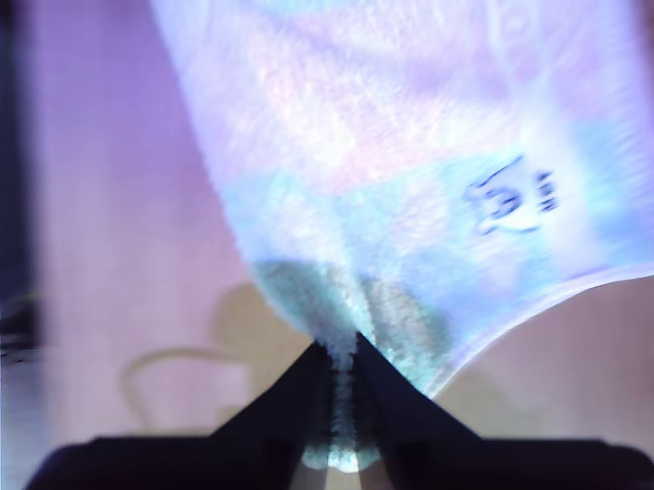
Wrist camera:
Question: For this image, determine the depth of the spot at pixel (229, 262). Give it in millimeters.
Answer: Estimated at 192 millimeters.

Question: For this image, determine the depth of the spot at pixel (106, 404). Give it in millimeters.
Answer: Estimated at 188 millimeters.

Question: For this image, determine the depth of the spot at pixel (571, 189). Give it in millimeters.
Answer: Estimated at 209 millimeters.

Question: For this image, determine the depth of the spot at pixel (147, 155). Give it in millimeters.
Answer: Estimated at 184 millimeters.

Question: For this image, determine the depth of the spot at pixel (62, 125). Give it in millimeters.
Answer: Estimated at 178 millimeters.

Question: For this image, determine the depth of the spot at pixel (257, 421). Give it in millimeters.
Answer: Estimated at 83 millimeters.

